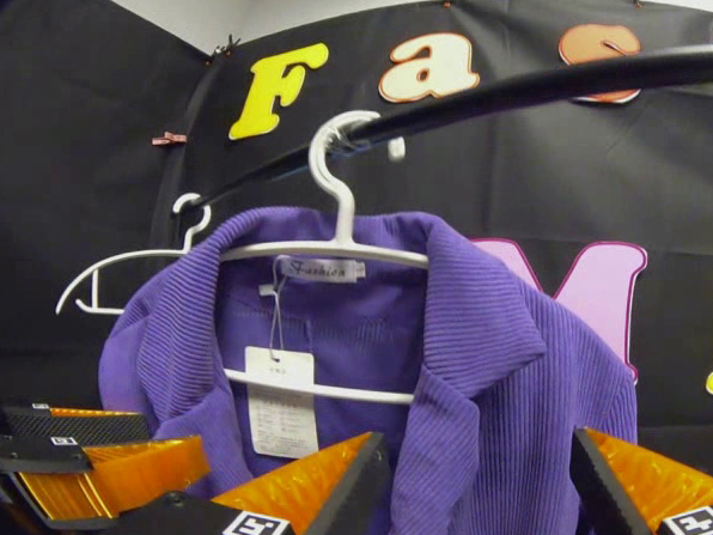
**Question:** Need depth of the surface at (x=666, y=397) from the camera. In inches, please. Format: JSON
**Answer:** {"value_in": 17.7}

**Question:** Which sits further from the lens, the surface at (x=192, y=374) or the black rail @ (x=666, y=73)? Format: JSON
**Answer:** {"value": "surface at (x=192, y=374)"}

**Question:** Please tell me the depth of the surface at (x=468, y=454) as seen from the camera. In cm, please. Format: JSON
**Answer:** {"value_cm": 16.0}

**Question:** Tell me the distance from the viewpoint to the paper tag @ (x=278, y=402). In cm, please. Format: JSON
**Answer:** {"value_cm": 23.9}

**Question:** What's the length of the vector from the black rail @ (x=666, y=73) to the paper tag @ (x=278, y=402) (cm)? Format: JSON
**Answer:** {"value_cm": 28.5}

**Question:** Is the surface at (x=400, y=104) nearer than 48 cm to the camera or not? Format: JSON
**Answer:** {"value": false}

